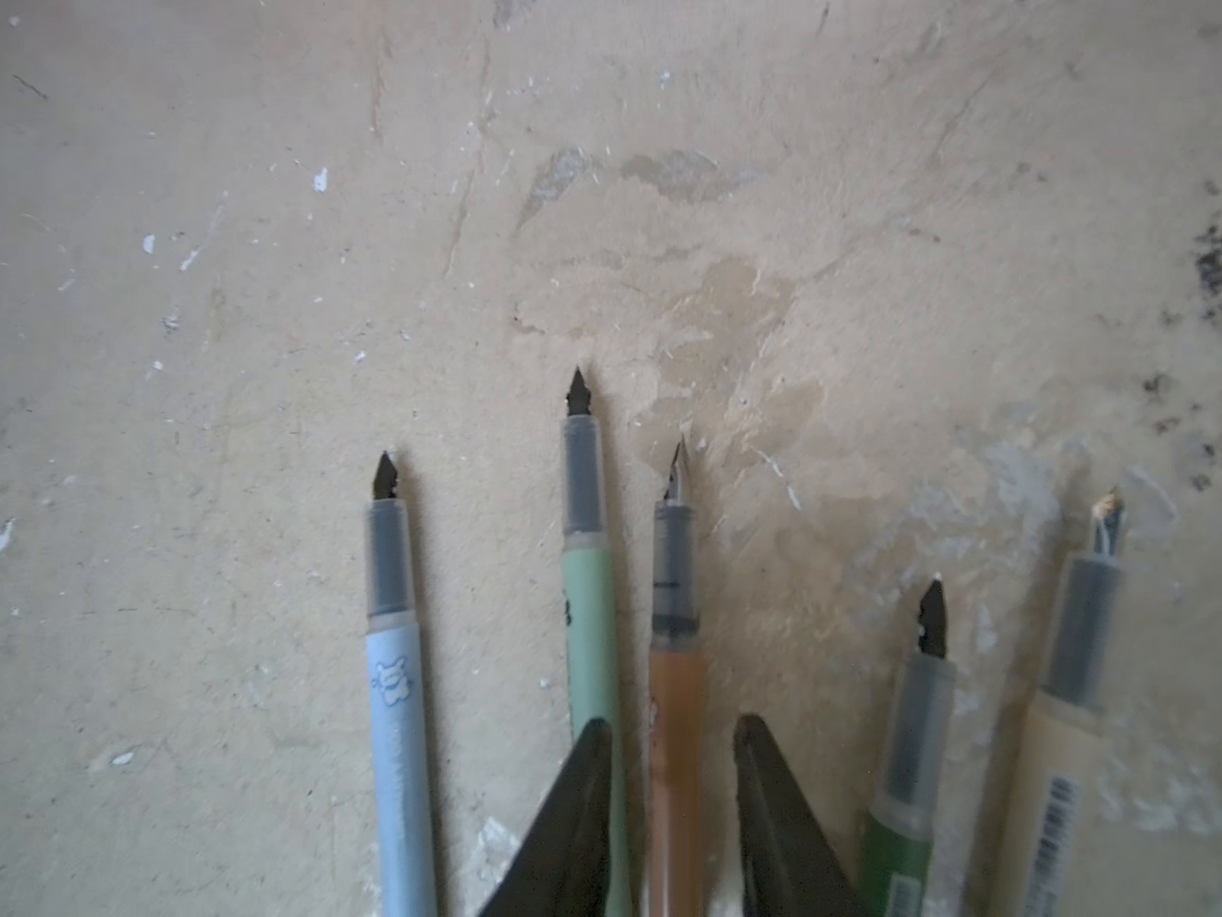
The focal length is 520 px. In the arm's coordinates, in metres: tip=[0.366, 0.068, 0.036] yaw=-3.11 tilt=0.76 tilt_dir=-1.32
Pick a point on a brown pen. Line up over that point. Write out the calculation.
Brown pen: at (676, 660)
Spot straight below the gripper: (675, 732)
Error right in the picture ~ 0.000 m
Error up in the picture ~ 0.013 m
Picture right, in the arm's axes = (cos(yaw), sin(yaw)) = (cos(-3.11), sin(-3.11)) = (-1.000, -0.032)
Picture up, in the arm's axes = (-sin(yaw), cos(yaw)) = (0.032, -1.000)
Move = error right * picture right + error up * picture up = 0.000 * (-1.000, -0.032) + 0.013 * (0.032, -1.000) = (0.000, -0.013) m
Goal = tip + move = (0.366, 0.068) + (0.000, -0.013) = (0.366, 0.055) m
Distance to move = sqrt(0.000**2 + (-0.013)**2) = 0.013 m
Lined up to begin with (within 0.02 m)? 0.013 < 0.02, so yes
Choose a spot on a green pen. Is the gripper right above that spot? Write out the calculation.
Green pen: at (584, 517)
Spot straight below the gripper: (675, 732)
Error right in the picture ~ -0.021 m
Error up in the picture ~ 0.043 m
Picture right, in the arm's axes = (cos(yaw), sin(yaw)) = (cos(-3.11), sin(-3.11)) = (-1.000, -0.032)
Picture up, in the arm's axes = (-sin(yaw), cos(yaw)) = (0.032, -1.000)
Move = error right * picture right + error up * picture up = -0.021 * (-1.000, -0.032) + 0.043 * (0.032, -1.000) = (0.022, -0.042) m
Goal = tip + move = (0.366, 0.068) + (0.022, -0.042) = (0.388, 0.026) m
Distance to move = sqrt(0.022**2 + (-0.042)**2) = 0.047 m
Lined up (within 0.02 m)? 0.047 >= 0.02, so no
